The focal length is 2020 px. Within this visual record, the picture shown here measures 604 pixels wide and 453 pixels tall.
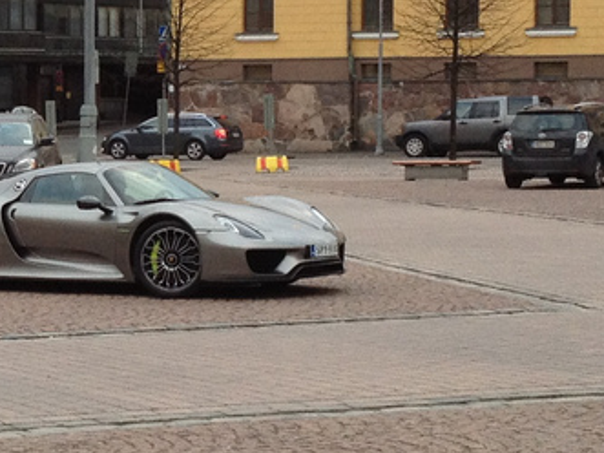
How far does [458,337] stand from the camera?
13813mm

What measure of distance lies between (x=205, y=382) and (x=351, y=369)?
102 cm

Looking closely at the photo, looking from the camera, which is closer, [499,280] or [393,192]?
[499,280]

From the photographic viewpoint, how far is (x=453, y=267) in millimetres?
19836

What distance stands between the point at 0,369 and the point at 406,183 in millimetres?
29854

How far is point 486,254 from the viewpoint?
2155 centimetres

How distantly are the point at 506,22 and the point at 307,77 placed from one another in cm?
716

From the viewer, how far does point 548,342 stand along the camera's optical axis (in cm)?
1349

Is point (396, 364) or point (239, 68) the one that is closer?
point (396, 364)

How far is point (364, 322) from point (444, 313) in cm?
84

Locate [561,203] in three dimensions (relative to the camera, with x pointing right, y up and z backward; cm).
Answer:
(416, 37, -3247)

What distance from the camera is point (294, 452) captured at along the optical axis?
899cm

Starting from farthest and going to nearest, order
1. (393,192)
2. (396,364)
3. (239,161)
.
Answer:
(239,161), (393,192), (396,364)

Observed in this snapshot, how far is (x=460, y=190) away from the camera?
125ft

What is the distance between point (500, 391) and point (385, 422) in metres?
1.31

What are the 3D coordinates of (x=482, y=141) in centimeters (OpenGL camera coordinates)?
(520, 244, -5818)

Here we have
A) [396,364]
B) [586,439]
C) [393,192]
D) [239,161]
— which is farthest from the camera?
[239,161]

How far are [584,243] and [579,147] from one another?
14.6 meters

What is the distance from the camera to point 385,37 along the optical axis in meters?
65.6

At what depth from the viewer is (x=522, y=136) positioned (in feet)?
125

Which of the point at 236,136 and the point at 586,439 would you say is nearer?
the point at 586,439

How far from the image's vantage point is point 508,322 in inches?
582

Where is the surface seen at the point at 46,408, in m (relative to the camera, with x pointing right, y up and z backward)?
(-1.32, -0.94, -10.37)
